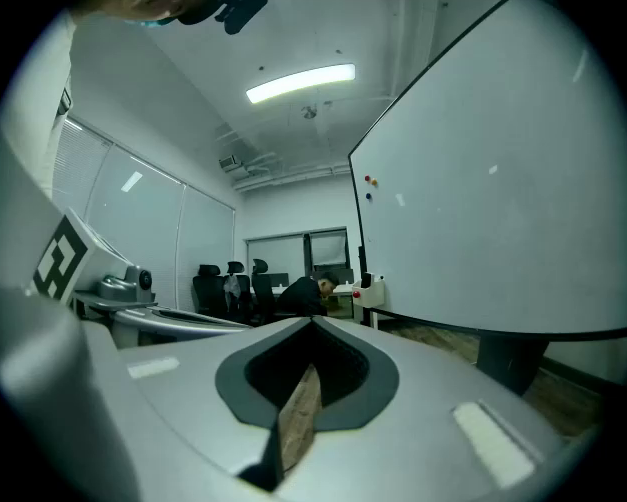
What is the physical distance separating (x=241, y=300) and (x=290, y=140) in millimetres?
2920

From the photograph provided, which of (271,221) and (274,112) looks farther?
(271,221)

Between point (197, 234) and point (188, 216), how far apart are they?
1.006ft

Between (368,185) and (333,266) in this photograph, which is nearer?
(368,185)

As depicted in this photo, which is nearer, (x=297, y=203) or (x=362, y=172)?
(x=362, y=172)

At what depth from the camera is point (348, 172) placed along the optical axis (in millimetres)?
2576

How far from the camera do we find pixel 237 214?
9.689 ft

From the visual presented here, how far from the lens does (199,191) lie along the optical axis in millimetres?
2006

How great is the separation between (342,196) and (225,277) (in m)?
2.484

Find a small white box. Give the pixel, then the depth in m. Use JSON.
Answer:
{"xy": [372, 292], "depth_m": 0.591}

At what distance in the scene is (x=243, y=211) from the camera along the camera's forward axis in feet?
10.287

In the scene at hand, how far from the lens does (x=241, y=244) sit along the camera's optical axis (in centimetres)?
302.4

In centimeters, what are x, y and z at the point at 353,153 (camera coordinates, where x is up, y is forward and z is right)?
(56.9, 77.3, 23.4)

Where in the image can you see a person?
(311, 292)

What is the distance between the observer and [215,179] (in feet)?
7.684

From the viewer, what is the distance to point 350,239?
103.63 inches

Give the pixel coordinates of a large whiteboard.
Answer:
(494, 195)

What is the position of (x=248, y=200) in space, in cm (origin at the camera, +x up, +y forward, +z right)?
(113.2, 314.7, -146.5)

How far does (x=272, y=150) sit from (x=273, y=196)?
93.8cm

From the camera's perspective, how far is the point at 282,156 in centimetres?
268.9

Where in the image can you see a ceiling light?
(299,83)

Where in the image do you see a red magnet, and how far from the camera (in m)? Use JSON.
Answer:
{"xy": [367, 179], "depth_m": 0.683}
